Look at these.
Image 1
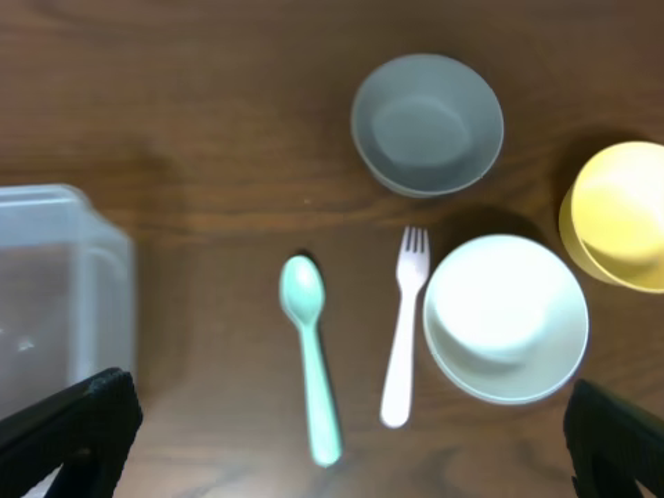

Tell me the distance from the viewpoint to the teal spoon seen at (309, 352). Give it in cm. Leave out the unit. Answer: 35.2
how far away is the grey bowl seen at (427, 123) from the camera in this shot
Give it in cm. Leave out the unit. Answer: 39.6
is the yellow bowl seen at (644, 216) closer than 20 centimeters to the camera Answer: no
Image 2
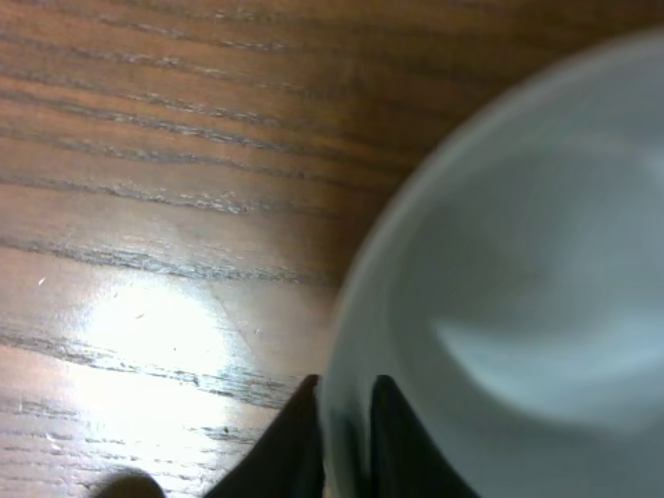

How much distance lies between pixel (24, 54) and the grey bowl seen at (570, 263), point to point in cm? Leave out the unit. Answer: 14.0
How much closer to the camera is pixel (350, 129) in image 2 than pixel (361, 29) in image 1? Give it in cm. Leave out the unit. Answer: 30.9
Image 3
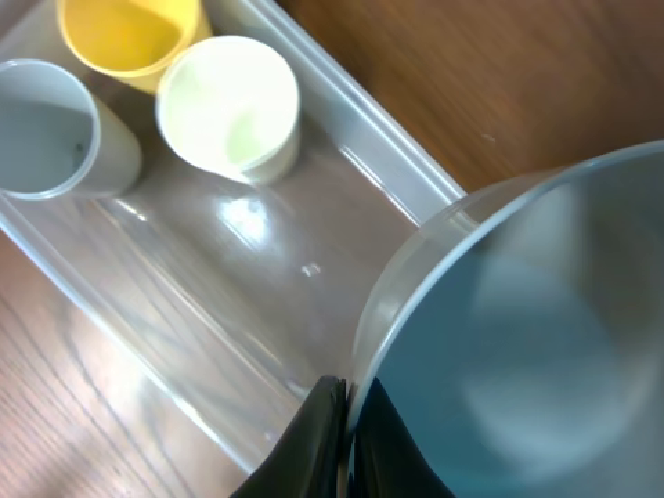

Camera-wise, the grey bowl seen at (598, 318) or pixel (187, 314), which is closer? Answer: grey bowl seen at (598, 318)
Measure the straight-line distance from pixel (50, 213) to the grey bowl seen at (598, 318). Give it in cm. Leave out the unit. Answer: 35.9
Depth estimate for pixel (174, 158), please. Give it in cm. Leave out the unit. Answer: 33.5
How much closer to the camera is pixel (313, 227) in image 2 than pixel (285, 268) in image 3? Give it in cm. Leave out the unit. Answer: 21.9
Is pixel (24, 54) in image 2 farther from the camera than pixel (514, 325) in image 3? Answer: no
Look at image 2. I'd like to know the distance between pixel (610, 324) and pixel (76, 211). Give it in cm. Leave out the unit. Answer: 14.2
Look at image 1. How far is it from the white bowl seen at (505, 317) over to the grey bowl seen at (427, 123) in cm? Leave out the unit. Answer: 17.9
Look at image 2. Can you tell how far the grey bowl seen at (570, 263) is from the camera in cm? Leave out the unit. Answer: 11.3
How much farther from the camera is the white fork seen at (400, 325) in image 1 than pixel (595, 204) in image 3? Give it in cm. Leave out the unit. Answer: 23.2
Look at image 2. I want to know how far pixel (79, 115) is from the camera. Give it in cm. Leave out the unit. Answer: 10.6
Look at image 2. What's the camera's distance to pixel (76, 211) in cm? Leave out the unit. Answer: 11.2
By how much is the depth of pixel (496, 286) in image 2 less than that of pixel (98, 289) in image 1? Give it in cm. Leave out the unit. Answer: 25.1
